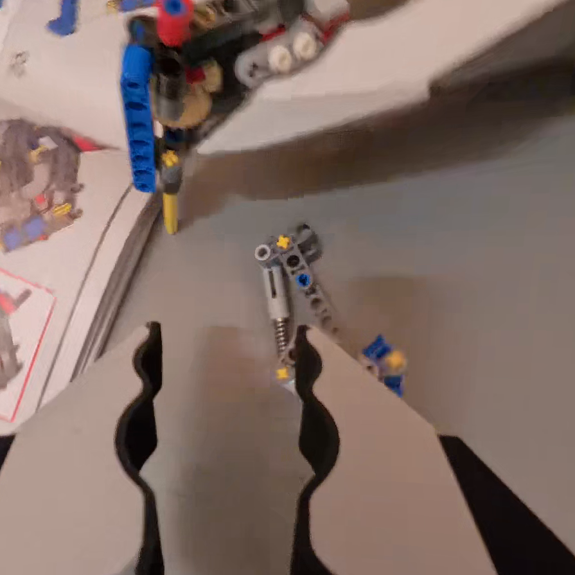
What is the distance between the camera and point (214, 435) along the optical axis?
193 millimetres

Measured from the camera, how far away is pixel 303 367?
0.123 meters

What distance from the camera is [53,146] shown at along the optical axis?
19.9 cm

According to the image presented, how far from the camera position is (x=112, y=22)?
227 mm

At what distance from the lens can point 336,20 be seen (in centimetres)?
15.5

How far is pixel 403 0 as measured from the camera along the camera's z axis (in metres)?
0.261

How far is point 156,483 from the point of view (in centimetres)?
18.3

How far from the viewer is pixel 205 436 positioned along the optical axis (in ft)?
0.630
